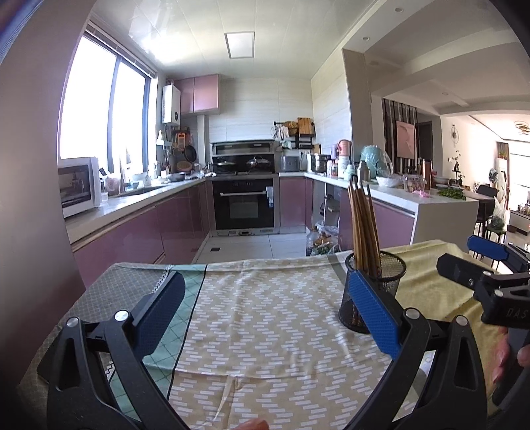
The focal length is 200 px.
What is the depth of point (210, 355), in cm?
20.2
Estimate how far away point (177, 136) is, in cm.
250.1
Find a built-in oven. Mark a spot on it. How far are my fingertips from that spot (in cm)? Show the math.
Where the fingertips would meet: at (265, 267), depth ≈ 13.1 cm
Built-in oven: at (243, 203), depth ≈ 249.7 cm
Ahead = object depth - fingertip depth = 249.7 - 13.1 = 236.6 cm
Right of the fingertips ≈ -27.2 cm
Down from the fingertips ≈ -16.3 cm
Total distance = sqrt(ahead^2 + right^2 + down^2) = sqrt(236.6^2 + (-27.2)^2 + (-16.3)^2) = 238.7 cm
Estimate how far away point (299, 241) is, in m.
2.35
